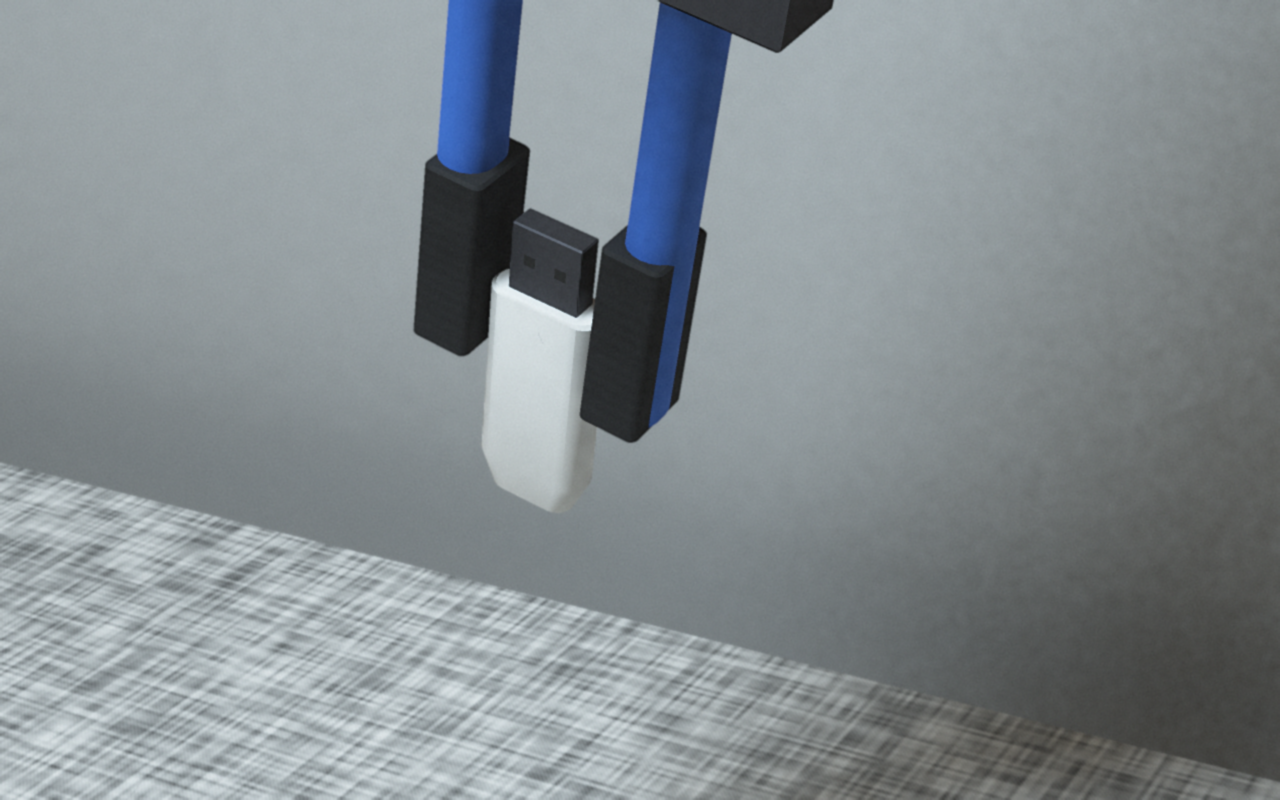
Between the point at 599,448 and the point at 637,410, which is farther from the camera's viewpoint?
the point at 599,448

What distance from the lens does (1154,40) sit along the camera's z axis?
0.520 metres

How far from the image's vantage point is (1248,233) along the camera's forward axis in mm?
526

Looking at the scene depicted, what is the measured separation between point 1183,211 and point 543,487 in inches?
8.86

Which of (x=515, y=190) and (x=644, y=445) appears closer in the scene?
(x=515, y=190)

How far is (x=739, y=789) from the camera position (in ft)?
1.710

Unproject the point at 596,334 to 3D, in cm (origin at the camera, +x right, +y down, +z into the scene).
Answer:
(-0.6, -0.9, 33.3)

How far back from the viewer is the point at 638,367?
0.332 metres

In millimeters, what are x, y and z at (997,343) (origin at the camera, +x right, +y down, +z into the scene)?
(86, -14, 569)

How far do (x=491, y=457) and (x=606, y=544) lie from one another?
294mm

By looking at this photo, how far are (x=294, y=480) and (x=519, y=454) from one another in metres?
0.361

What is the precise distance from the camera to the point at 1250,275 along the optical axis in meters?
0.529

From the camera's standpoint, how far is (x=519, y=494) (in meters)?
0.367

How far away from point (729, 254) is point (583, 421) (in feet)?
0.830

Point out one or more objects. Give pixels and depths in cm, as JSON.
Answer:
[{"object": "USB stick", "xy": [541, 364], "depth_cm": 34.7}]

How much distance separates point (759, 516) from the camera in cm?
62.5

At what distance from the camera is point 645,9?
585 millimetres
